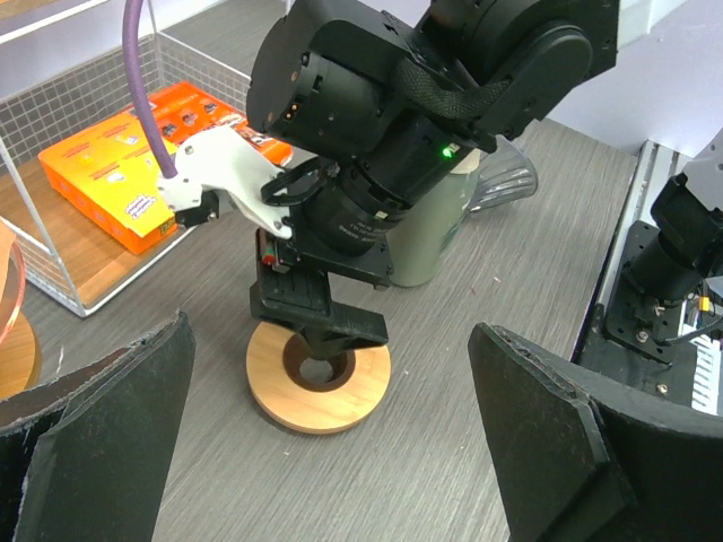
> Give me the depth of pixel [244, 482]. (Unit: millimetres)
360 millimetres
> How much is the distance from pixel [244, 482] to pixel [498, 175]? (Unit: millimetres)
399 millimetres
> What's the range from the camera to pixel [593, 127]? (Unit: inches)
30.2 inches
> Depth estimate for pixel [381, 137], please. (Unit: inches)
9.4 inches
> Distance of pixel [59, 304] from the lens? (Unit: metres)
0.423 metres
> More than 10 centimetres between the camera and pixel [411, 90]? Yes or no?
Yes
